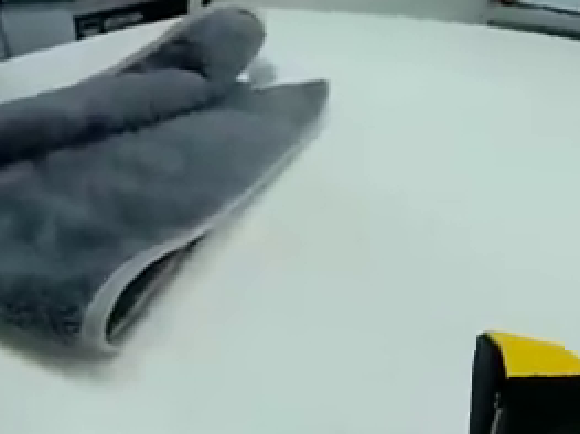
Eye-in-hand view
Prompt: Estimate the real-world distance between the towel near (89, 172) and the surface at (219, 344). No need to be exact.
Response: 16 cm

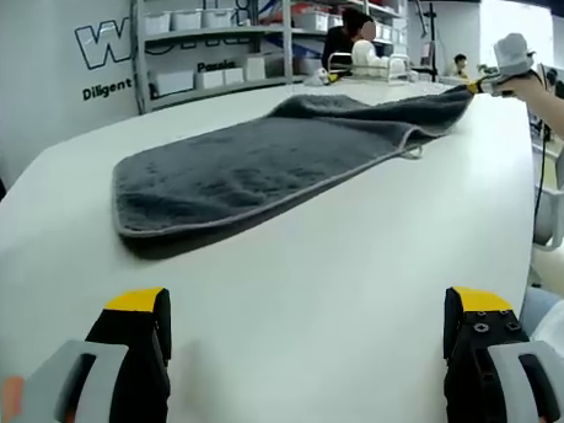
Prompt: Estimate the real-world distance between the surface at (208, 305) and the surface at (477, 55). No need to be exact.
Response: 649 cm

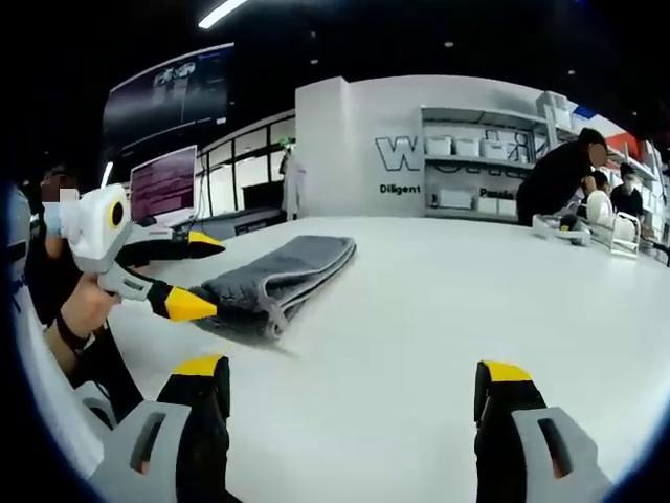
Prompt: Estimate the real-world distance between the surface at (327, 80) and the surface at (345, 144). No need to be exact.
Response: 106 cm

